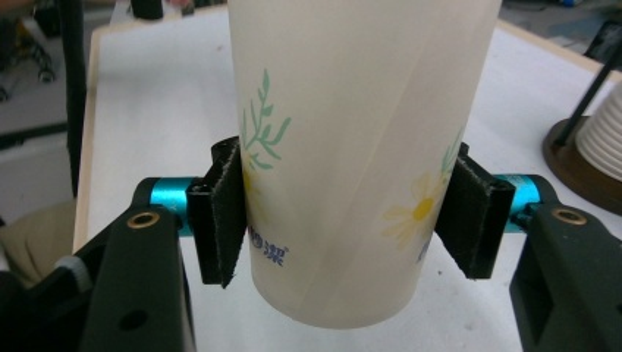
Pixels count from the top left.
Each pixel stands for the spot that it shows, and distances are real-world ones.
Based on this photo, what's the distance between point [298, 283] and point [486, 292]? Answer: About 15.5 cm
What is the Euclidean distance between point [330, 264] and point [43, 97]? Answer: About 192.9 cm
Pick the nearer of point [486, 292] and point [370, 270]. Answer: Point [370, 270]
